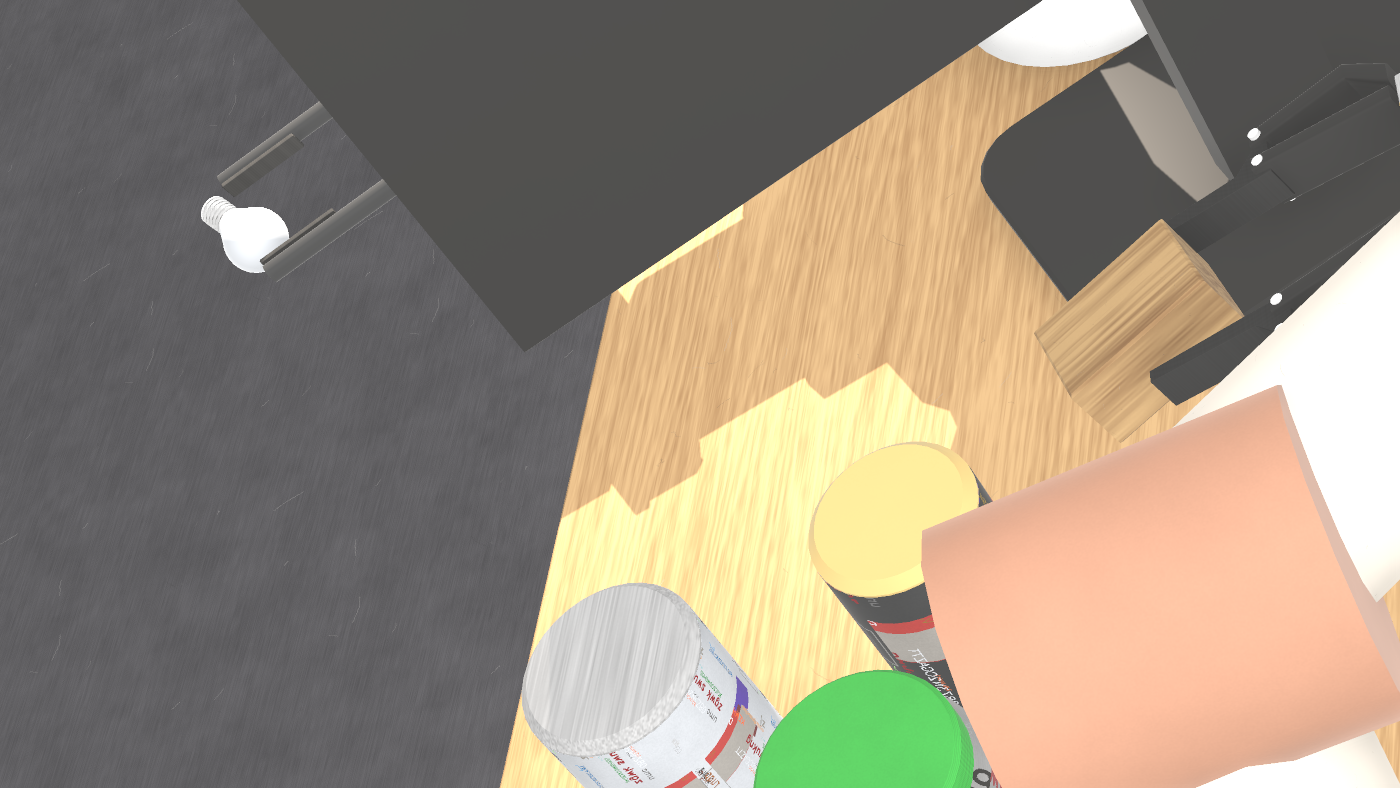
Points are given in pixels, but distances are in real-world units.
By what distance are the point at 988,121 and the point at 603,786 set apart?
15.38 inches

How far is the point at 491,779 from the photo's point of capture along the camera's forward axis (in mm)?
2518

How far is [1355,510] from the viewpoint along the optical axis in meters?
0.851

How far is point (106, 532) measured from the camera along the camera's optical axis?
2.906 meters

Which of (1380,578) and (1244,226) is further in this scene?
(1244,226)

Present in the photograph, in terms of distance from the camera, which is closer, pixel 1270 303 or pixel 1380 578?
pixel 1380 578

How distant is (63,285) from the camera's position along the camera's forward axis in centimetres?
315.7

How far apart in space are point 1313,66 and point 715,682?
352 millimetres

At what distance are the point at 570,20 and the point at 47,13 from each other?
7.921 feet

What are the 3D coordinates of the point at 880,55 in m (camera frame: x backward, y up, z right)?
(-1.218, 0.130, 0.069)

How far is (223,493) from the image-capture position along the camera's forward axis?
2.865 m

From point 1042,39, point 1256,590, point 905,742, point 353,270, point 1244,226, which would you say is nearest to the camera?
point 1256,590

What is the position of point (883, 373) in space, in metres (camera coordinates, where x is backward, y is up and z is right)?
(-1.344, 0.009, 0.078)

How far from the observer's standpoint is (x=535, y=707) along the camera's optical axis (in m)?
1.169

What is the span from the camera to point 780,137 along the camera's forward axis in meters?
1.225

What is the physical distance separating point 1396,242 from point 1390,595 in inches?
11.84

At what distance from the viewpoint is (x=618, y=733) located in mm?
1145
